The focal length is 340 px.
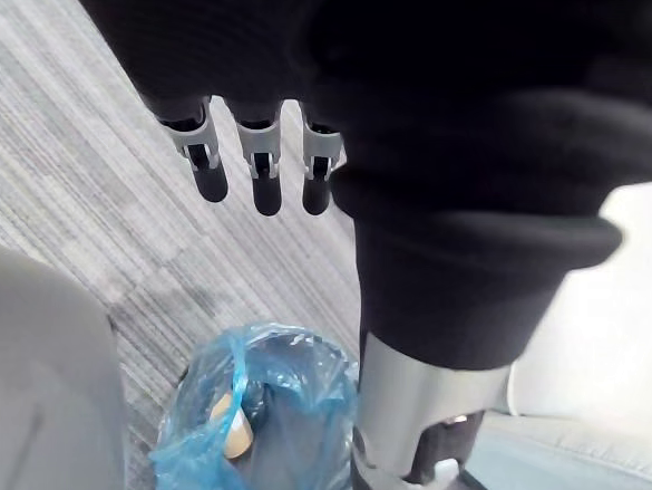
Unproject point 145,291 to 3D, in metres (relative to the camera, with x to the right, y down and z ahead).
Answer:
(-0.290, 0.076, 0.544)

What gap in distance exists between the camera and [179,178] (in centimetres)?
59.9

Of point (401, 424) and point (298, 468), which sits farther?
point (298, 468)

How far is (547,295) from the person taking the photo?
62mm

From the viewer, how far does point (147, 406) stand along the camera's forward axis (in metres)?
0.518

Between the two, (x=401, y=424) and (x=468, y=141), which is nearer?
(x=468, y=141)

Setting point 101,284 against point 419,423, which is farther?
point 101,284

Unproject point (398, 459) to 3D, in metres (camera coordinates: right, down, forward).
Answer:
(0.019, 0.057, 0.088)

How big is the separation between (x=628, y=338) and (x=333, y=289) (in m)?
0.513

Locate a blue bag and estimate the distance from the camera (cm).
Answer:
(201, 425), 32.0 cm

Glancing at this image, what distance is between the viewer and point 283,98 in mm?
79

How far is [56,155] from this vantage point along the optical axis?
0.515m

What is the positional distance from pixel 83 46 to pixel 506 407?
0.868 m

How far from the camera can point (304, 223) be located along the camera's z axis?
2.342ft

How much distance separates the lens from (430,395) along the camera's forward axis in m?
0.074

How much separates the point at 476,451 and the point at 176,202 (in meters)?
0.656

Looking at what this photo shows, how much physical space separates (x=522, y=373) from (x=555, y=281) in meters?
0.529

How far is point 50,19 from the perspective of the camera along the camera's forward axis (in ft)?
1.767
